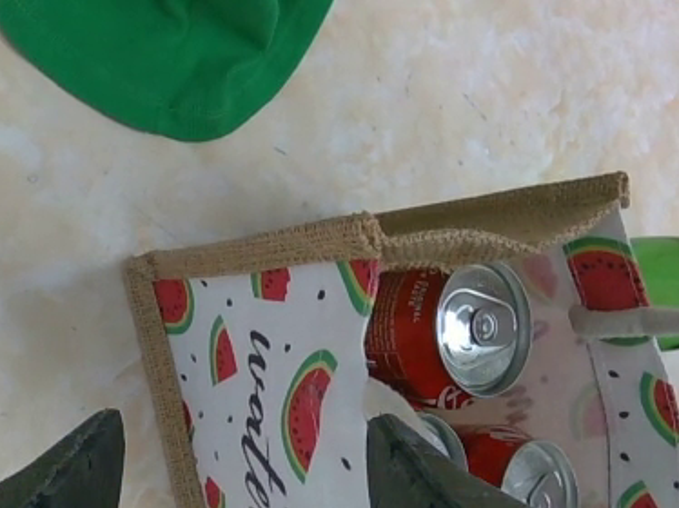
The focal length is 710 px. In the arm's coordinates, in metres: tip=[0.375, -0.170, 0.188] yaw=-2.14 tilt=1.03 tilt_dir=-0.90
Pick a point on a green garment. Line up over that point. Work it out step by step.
Green garment: pixel (173, 15)
Spot straight below the gripper: (58, 415)
Gap right in the image ≈ 0.040 m
Gap up in the image ≈ 0.174 m
Image right, in the arm's axes = (cos(yaw), sin(yaw)) = (cos(-2.14), sin(-2.14)) = (-0.539, -0.842)
Image up, in the arm's axes = (-sin(yaw), cos(yaw)) = (0.842, -0.539)
Move = gap right × image right + gap up × image up = 0.040 × (-0.539, -0.842) + 0.174 × (0.842, -0.539) = (0.125, -0.127) m
New position = tip + move = (0.375, -0.170) + (0.125, -0.127) = (0.500, -0.297) m
Distance to move = √(0.125² + (-0.127)²) = 0.178 m
Lined up before moving (within 0.02 m)? 0.178 ≥ 0.02, so no
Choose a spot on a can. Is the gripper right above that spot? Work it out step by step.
Can: pixel (516, 463)
Spot straight below the gripper: (58, 415)
Gap right in the image ≈ 0.156 m
Gap up in the image ≈ -0.019 m
Image right, in the arm's axes = (cos(yaw), sin(yaw)) = (cos(-2.14), sin(-2.14)) = (-0.539, -0.842)
Image up, in the arm's axes = (-sin(yaw), cos(yaw)) = (0.842, -0.539)
Move = gap right × image right + gap up × image up = 0.156 × (-0.539, -0.842) + (-0.019) × (0.842, -0.539) = (-0.100, -0.121) m
New position = tip + move = (0.375, -0.170) + (-0.100, -0.121) = (0.275, -0.291) m
Distance to move = √((-0.100)² + (-0.121)²) = 0.157 m
Lined up (within 0.02 m)? 0.157 ≥ 0.02, so no
